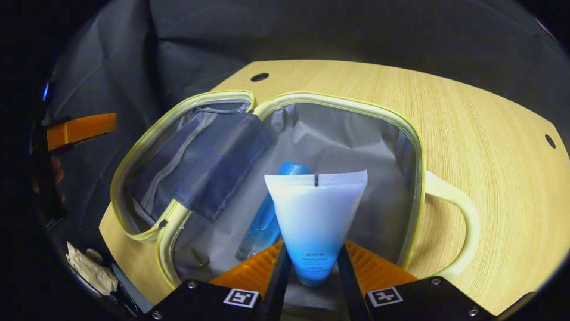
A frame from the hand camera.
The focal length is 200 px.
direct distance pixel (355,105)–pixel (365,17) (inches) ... 11.9
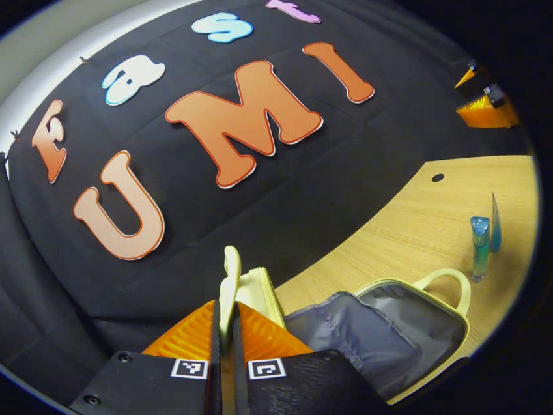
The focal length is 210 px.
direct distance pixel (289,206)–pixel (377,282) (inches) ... 14.4
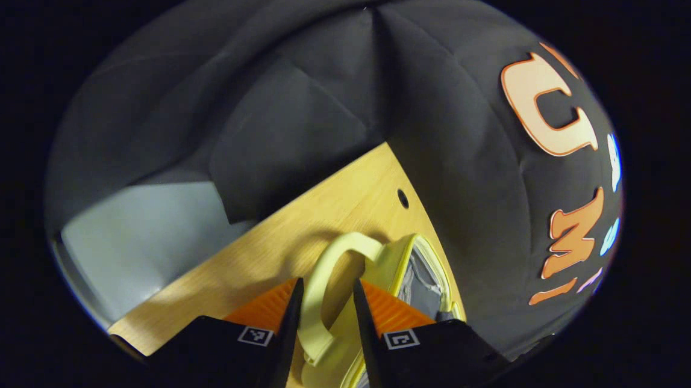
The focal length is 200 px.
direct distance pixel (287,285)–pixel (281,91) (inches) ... 24.0
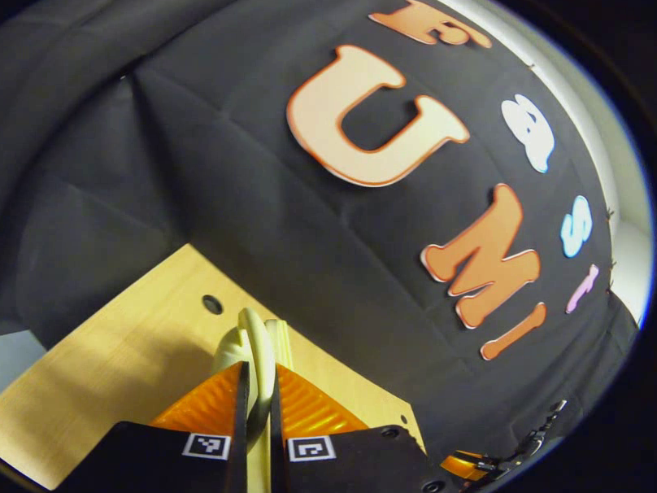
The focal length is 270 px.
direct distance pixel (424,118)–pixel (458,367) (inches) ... 38.3
